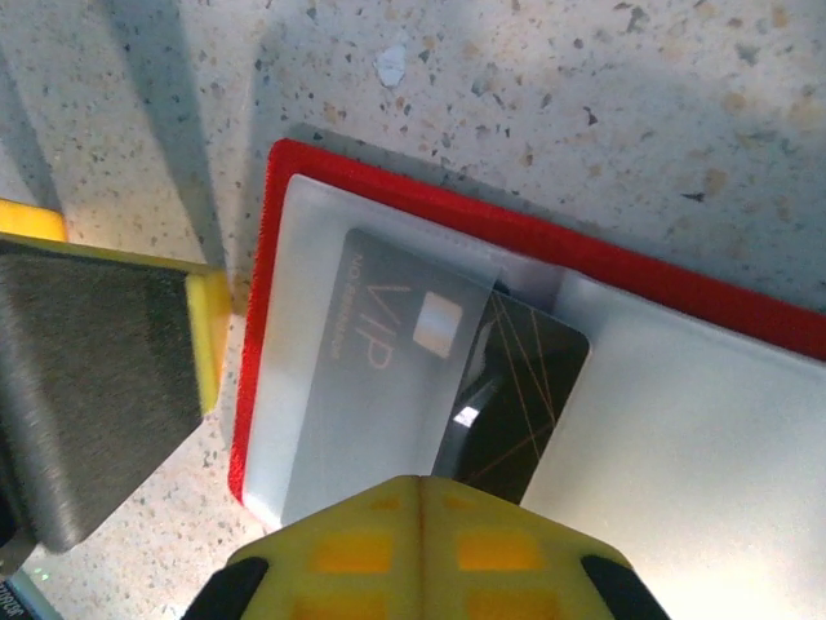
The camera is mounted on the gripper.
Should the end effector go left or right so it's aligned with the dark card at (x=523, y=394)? right
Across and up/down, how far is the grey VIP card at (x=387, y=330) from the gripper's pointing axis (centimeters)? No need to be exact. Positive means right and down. -1, -2
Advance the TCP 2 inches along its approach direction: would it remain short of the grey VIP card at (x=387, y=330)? no
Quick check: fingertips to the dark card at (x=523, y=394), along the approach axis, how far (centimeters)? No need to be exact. 1
